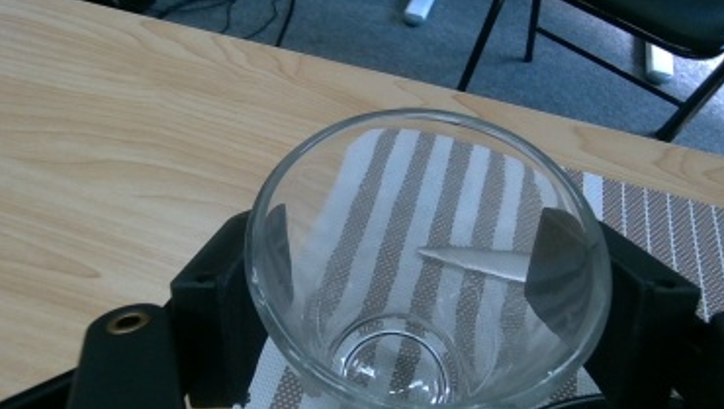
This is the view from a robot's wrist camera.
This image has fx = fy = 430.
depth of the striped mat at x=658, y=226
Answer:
23.3 cm
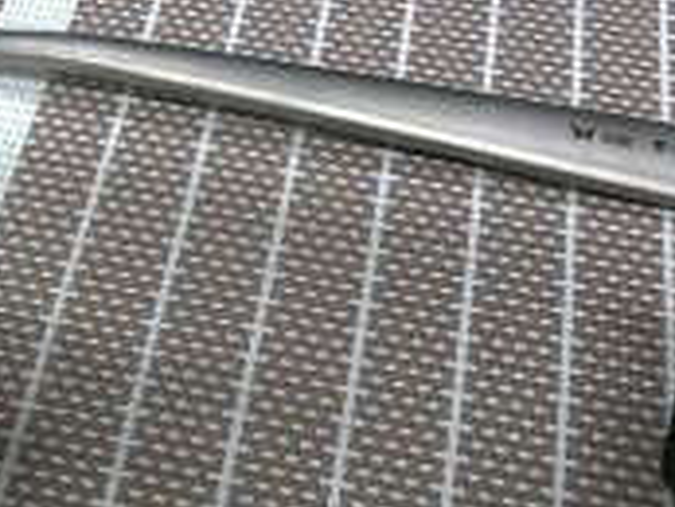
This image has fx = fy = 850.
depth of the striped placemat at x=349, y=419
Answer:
10.2 cm
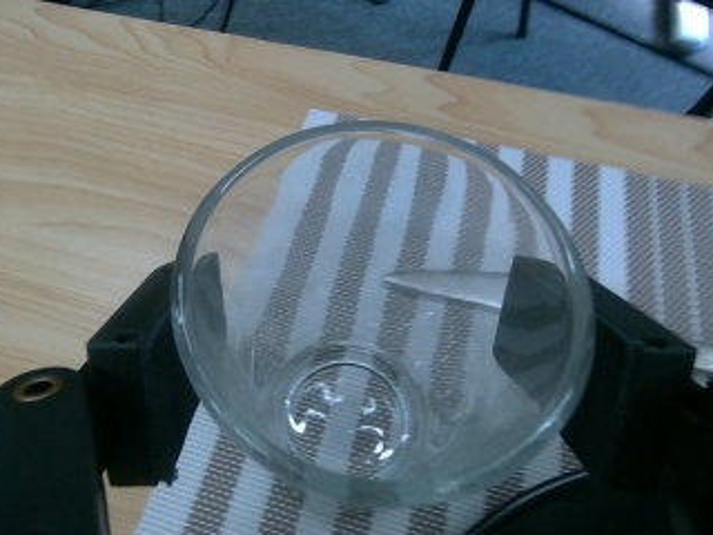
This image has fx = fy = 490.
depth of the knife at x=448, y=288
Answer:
11.5 cm
